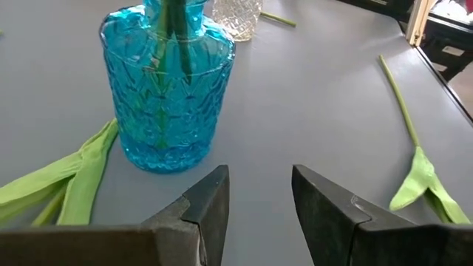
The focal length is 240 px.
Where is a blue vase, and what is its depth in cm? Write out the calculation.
Position in the image: (166, 96)
Edge pixels: (113, 95), (229, 72)
Size in pixels = sqrt((229 - 113)**2 + (95 - 72)**2) = 118 px
True size ~ 5.9 cm
Depth = focal length * true size / size in pixels = 240 * 5.9 / 118 = 12.0 cm
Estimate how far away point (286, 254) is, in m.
0.15
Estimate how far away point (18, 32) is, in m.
0.21
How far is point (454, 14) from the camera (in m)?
0.55
